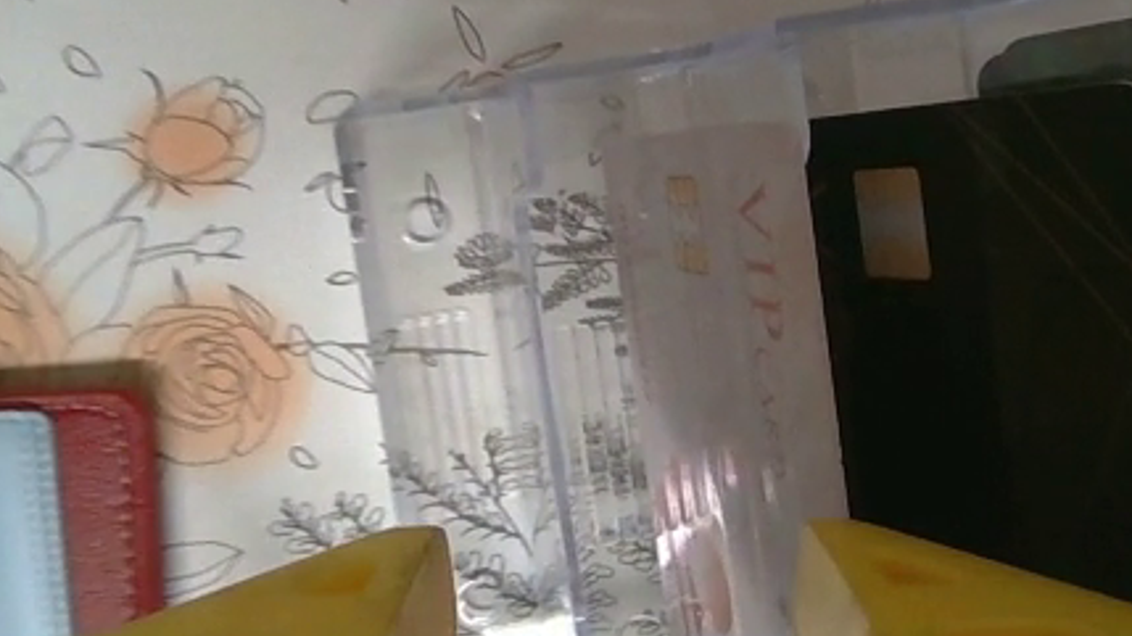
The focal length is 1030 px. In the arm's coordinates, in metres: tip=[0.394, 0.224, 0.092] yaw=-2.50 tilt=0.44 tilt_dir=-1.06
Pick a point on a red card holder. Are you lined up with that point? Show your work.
Red card holder: at (106, 428)
Spot straight below the gripper: (594, 398)
Gap right in the image ≈ -0.078 m
Gap up in the image ≈ -0.002 m
Image right, in the arm's axes = (cos(yaw), sin(yaw)) = (cos(-2.50), sin(-2.50)) = (-0.801, -0.598)
Image up, in the arm's axes = (-sin(yaw), cos(yaw)) = (0.598, -0.801)
Move = gap right × image right + gap up × image up = -0.078 × (-0.801, -0.598) + (-0.002) × (0.598, -0.801) = (0.061, 0.048) m
Goal = tip + move = (0.394, 0.224) + (0.061, 0.048) = (0.455, 0.272) m
Length of the move = √(0.061² + 0.048²) = 0.078 m
Lined up (within 0.02 m)? 0.078 ≥ 0.02, so no
